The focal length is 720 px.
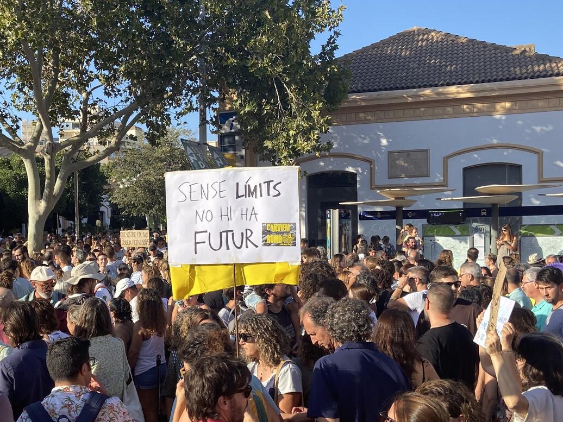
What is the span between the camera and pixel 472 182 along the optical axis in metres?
25.6

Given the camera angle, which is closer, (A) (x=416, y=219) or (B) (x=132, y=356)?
(B) (x=132, y=356)

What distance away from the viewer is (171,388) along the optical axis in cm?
594

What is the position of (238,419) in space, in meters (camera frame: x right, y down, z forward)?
(-0.19, 0.91, 3.13)

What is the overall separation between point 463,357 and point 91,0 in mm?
14898

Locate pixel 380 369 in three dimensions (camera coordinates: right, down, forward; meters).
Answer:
(0.52, 0.83, 3.84)

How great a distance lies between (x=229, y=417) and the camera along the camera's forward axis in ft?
10.1

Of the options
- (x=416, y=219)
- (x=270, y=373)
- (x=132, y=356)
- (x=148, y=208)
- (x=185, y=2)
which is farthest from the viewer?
(x=148, y=208)

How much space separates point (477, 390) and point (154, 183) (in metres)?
35.2

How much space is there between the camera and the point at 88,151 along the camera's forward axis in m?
24.2

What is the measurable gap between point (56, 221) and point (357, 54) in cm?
2503

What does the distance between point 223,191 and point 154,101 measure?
15166 mm

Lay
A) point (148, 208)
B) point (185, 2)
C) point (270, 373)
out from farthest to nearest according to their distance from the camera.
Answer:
point (148, 208) → point (185, 2) → point (270, 373)

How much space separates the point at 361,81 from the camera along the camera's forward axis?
27.3m

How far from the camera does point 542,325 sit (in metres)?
6.70

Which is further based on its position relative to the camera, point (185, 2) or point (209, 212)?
point (185, 2)

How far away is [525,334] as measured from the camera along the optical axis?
4080 millimetres

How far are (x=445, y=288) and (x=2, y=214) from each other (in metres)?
42.4

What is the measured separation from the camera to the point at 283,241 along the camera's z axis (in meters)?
4.82

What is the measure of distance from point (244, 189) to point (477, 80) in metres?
22.5

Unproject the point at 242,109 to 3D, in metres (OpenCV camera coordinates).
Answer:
(-1.16, -2.95, 21.26)

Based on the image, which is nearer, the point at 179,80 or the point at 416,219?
the point at 179,80

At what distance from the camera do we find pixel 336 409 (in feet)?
12.2
